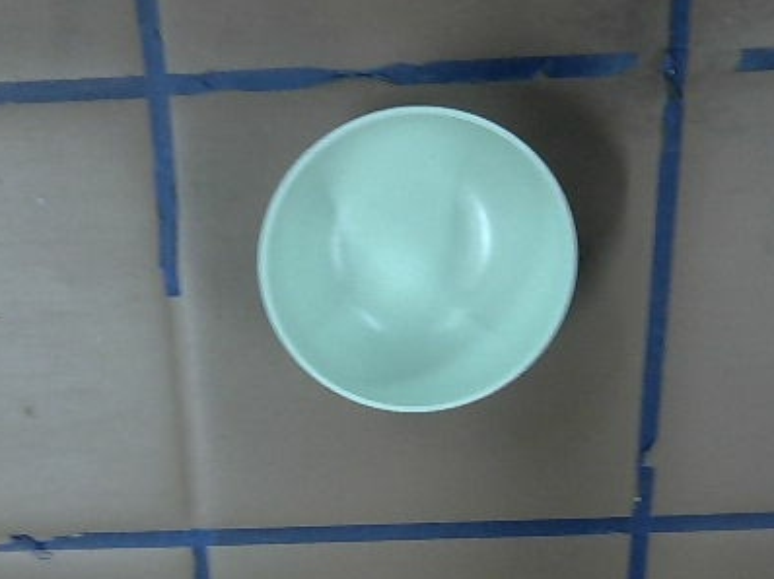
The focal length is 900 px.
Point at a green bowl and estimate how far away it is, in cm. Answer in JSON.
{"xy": [421, 243], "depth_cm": 42.9}
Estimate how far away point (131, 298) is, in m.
0.445
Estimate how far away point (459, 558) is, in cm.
48.8
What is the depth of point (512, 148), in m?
0.373
